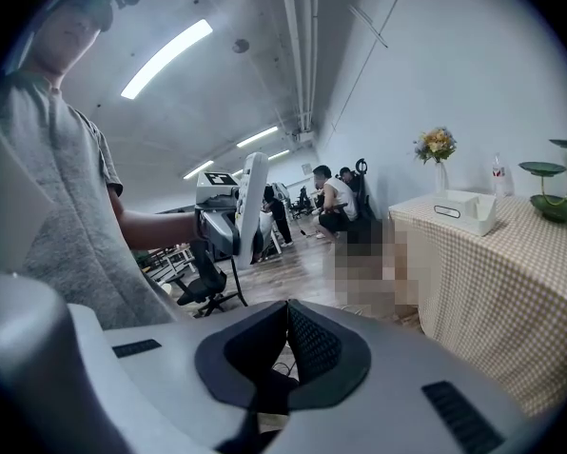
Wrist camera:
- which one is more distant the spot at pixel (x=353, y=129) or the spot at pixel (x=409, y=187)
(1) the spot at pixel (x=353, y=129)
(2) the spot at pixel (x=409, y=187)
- 1
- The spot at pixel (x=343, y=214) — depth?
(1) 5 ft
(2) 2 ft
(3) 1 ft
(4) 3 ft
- 1
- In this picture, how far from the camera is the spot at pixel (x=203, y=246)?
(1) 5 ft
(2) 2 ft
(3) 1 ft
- 1
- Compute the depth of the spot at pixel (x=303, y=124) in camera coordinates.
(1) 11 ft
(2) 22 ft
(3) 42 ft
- 1
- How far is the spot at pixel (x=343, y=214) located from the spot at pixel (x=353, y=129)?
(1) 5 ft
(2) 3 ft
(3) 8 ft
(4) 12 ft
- 1
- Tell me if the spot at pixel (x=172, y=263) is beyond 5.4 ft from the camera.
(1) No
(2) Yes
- 2
